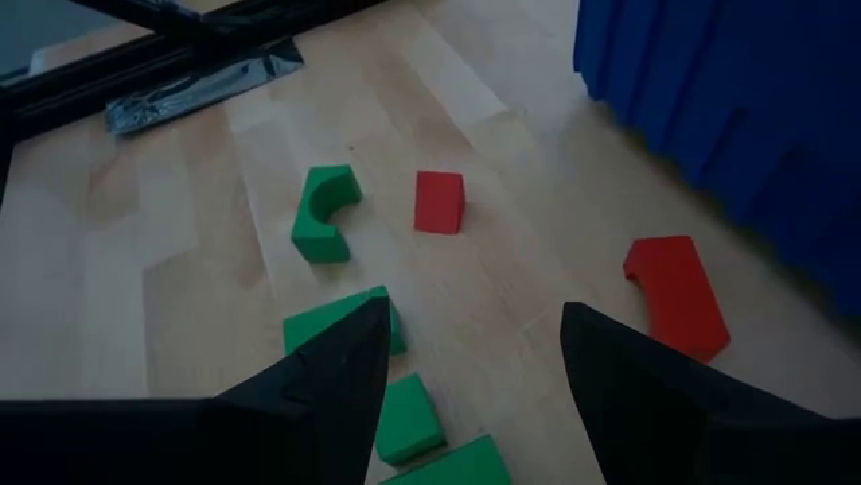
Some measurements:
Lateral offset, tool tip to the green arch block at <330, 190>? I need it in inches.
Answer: 3.2 to the left
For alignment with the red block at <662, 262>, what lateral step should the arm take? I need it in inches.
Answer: 4.3 to the right
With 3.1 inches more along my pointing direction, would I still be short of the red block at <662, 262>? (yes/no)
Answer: Yes
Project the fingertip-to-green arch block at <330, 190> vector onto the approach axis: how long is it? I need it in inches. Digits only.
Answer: 7.8
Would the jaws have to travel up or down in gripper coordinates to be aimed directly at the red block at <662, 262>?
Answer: down
